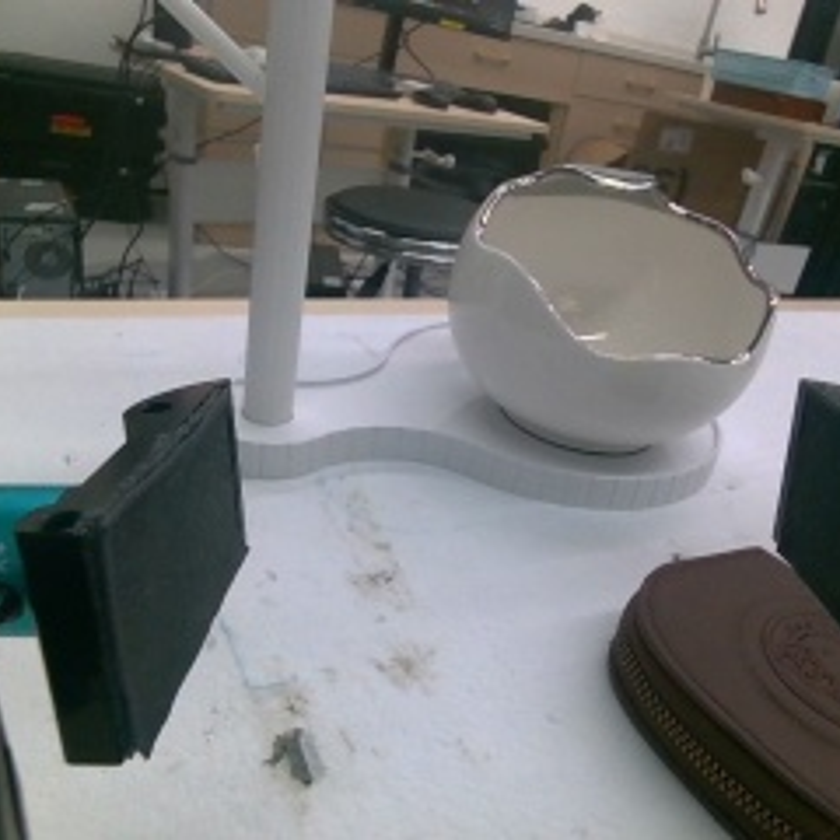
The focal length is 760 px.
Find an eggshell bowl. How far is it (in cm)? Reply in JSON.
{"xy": [614, 316], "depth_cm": 37.8}
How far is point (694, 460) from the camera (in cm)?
34.2
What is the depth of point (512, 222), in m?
0.340
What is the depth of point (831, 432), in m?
0.094
